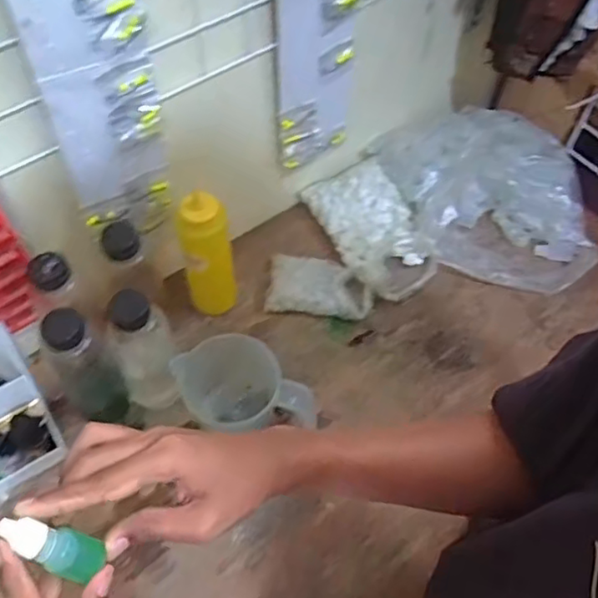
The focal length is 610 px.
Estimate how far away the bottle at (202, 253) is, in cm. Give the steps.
Edges: (195, 191), (220, 316)
Real span ≈ 15.1 cm
Apparent span = √((220 − 195)² + (316 − 191)²) = 127 px
Distance = focal length × real span ÷ apparent span = 610 × 15.1 ÷ 127 = 72.5 cm
